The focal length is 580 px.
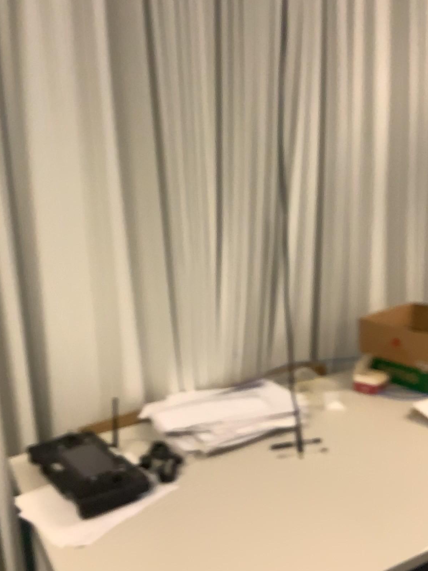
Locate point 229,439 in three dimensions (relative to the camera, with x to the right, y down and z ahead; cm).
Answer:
(4, 40, 150)

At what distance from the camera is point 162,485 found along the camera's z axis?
1323 millimetres

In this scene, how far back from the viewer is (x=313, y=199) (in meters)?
2.06

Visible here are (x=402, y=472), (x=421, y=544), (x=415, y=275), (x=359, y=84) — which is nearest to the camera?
(x=421, y=544)

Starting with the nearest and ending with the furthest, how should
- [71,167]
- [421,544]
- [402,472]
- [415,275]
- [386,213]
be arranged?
[421,544]
[402,472]
[71,167]
[386,213]
[415,275]

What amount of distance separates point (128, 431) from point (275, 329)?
71 centimetres

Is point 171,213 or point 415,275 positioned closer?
point 171,213

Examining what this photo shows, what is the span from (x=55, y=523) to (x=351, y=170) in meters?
1.54

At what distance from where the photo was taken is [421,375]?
178 centimetres

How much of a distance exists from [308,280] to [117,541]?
1.24 m

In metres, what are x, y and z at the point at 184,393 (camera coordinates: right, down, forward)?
(-0.09, 0.34, 1.85)

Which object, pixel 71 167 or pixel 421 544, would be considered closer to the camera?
pixel 421 544

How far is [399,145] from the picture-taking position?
2231 mm

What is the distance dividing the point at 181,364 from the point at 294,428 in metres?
0.57

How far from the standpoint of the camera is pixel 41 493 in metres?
1.30

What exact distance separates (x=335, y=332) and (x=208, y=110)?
0.99 metres

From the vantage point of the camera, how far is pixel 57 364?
171 cm

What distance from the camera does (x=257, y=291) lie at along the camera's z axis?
79.1 inches

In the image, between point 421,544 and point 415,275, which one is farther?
point 415,275

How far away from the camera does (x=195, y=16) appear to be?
169 cm

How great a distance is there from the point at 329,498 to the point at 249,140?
1.11 m

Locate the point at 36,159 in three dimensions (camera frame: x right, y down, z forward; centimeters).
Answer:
(-48, -34, 157)

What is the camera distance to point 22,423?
68.0 inches
